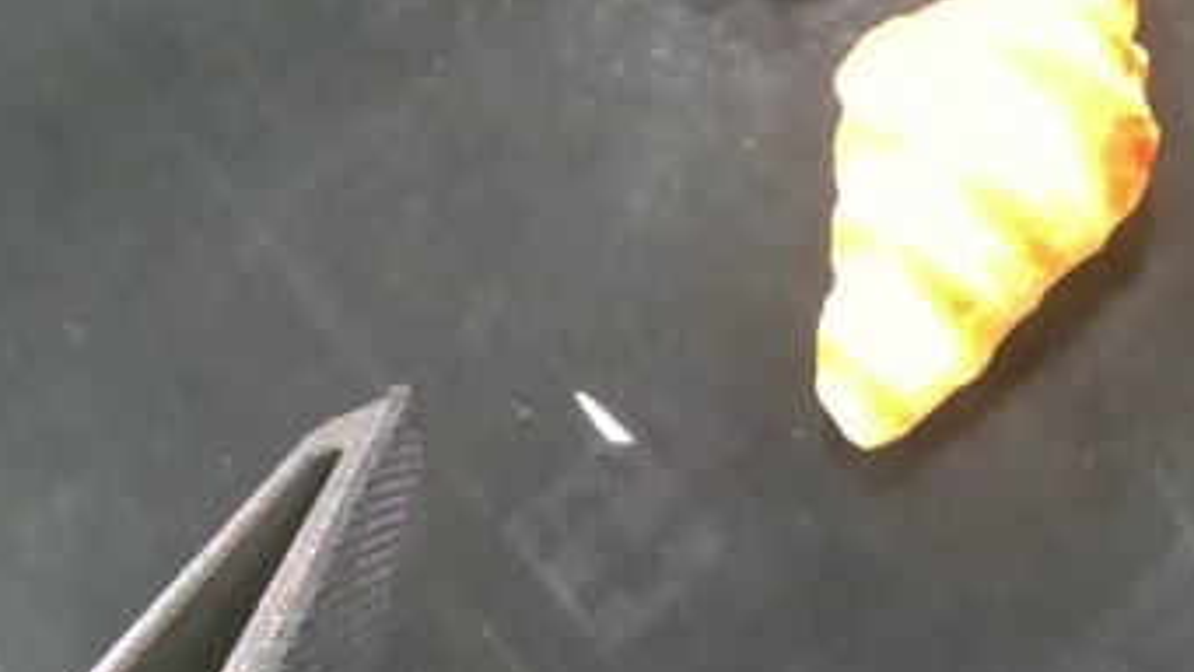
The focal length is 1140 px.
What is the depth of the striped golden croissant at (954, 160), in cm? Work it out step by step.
Real size ≈ 8.0 cm
Edge pixels: (849, 58), (1065, 268)
Apparent size = √((1065 − 849)² + (268 − 58)²) = 301 px
Distance = focal length × real size ÷ apparent size = 1140 × 8.0 ÷ 301 = 30.3 cm
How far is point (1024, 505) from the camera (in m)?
0.295
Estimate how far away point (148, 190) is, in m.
0.382
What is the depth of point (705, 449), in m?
0.318
